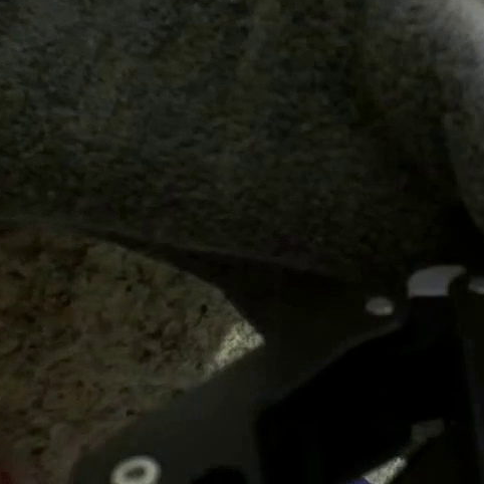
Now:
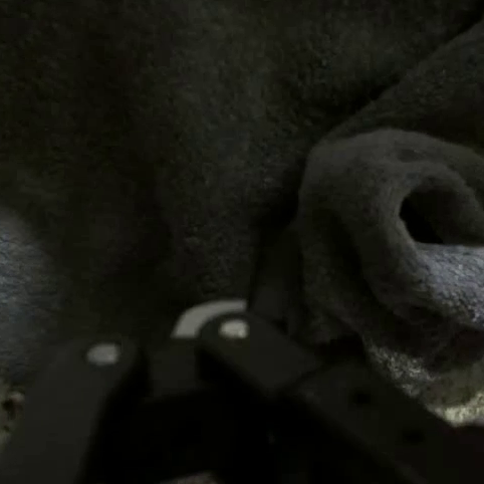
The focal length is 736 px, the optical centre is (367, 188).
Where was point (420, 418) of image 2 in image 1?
on the gripper
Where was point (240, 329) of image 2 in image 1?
on the gripper
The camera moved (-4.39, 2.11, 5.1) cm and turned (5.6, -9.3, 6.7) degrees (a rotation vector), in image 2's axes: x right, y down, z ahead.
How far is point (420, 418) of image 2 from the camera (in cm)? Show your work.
Match in image 1: it moves with the camera, so can't triangulate
Estimated depth ≈ 8.8 cm
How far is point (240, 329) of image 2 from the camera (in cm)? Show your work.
Match in image 1: it moves with the camera, so can't triangulate
Estimated depth ≈ 11.4 cm
